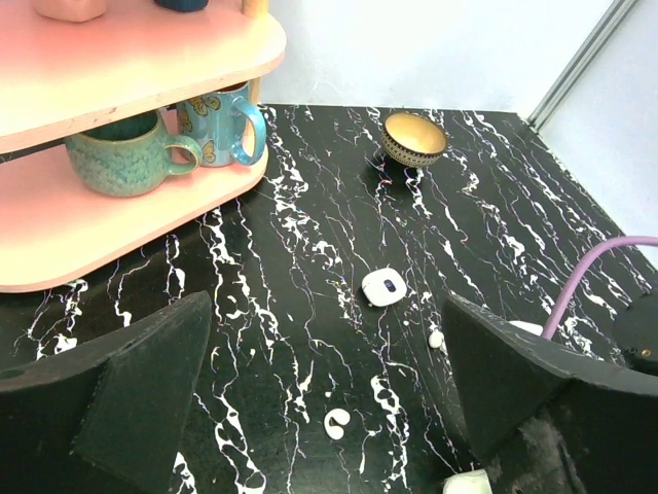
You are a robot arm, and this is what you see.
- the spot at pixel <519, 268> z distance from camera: 60.0cm
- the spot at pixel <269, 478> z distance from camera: 35.7cm
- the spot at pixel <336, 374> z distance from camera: 43.1cm
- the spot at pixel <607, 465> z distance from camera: 6.4cm
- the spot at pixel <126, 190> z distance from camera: 44.5cm
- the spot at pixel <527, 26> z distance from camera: 73.2cm
